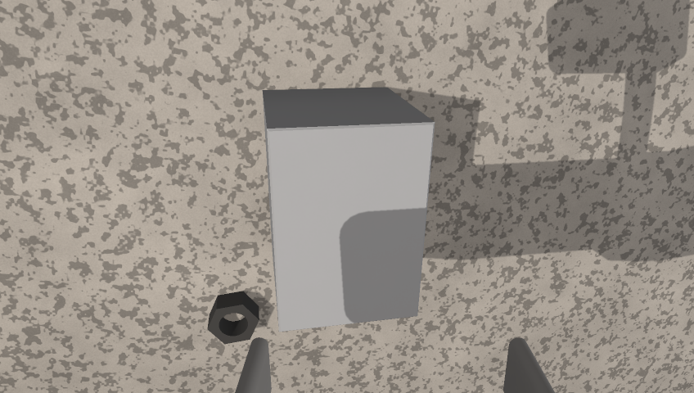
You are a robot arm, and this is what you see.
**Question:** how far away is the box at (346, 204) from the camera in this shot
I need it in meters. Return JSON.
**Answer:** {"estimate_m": 0.188}

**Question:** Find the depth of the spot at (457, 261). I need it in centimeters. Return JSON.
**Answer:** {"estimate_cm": 30.0}

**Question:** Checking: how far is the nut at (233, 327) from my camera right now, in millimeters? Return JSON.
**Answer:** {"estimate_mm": 281}

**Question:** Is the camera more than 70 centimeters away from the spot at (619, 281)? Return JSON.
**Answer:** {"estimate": false}

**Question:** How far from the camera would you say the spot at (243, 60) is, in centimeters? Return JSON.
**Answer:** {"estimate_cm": 22.7}

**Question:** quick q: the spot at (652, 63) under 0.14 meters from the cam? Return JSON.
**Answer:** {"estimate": false}

